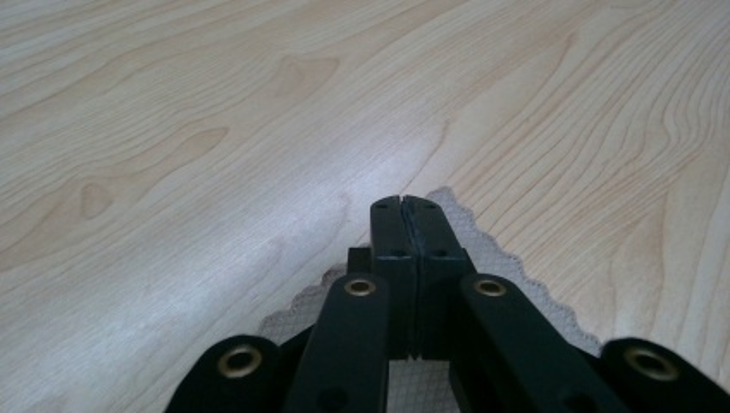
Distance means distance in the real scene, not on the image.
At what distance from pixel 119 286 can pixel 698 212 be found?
0.254m

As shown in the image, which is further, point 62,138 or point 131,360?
point 62,138

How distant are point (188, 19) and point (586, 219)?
0.217 meters

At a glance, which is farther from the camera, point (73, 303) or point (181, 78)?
point (181, 78)

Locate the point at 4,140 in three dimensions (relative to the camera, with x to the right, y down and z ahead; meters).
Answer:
(-0.146, -0.027, 0.150)

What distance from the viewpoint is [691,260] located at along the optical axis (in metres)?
0.167

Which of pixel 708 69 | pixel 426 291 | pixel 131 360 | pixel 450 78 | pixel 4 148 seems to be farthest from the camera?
pixel 708 69

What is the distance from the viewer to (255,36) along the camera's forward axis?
0.190 metres

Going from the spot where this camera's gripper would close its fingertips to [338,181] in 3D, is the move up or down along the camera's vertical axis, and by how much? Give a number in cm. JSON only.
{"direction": "up", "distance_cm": 1.8}

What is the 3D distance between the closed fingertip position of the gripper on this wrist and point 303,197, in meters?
0.057

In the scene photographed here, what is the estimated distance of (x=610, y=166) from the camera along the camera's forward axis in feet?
0.605

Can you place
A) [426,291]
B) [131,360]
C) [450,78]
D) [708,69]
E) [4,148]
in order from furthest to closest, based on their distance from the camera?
[708,69] > [450,78] > [4,148] > [131,360] > [426,291]

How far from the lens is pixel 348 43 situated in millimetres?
197

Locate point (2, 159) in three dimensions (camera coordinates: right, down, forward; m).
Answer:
(-0.143, -0.019, 0.147)

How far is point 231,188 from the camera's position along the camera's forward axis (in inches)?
6.06

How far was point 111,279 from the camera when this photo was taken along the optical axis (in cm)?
13.3

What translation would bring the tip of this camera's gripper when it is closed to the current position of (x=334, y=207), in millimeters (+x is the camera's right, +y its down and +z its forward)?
(-22, -7, 43)

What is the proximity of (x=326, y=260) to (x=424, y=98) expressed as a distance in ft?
0.317

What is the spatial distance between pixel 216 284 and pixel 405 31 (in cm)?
16.3

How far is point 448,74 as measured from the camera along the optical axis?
7.73 inches

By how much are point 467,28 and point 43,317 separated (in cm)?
23.6

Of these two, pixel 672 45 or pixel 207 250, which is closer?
pixel 207 250

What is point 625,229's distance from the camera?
0.170 metres

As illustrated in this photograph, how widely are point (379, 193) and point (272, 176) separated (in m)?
0.046

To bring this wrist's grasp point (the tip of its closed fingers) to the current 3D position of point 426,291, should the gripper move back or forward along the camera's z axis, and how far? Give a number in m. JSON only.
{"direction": "back", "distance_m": 0.033}

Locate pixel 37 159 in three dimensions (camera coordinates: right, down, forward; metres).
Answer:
(-0.131, -0.019, 0.148)

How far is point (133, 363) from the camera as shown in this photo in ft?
0.405
